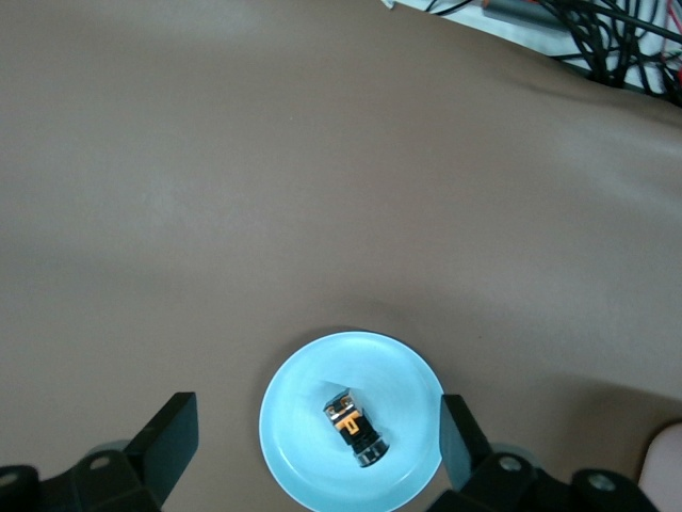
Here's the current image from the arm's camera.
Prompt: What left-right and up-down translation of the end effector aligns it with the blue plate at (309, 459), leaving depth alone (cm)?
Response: Left 2.5 cm, then down 16.0 cm

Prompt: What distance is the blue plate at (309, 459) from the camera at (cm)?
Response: 41.5 cm

